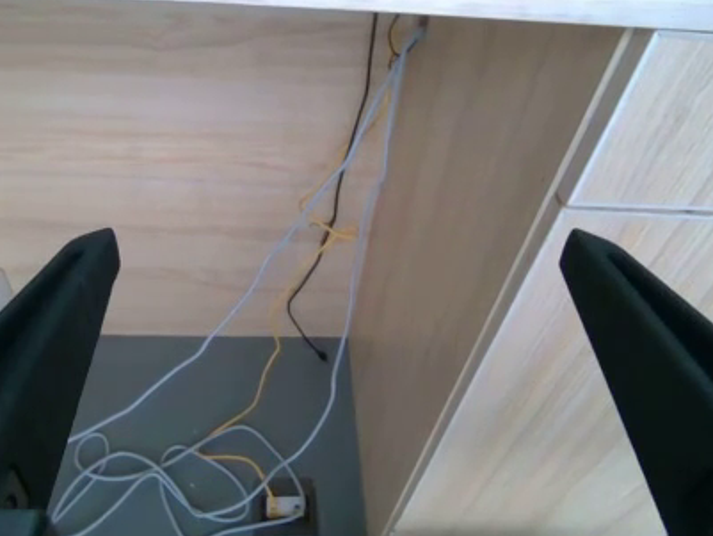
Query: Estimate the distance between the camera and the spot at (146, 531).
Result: Approximately 987 millimeters.
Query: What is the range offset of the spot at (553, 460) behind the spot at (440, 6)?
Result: Approximately 406 millimeters.
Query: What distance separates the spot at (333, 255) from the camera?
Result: Approximately 1099 millimeters.
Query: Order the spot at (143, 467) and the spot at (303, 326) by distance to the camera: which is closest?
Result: The spot at (143, 467).
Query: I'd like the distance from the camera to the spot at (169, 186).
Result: Approximately 961 millimeters.
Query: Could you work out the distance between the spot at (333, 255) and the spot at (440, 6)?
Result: Approximately 812 millimeters.
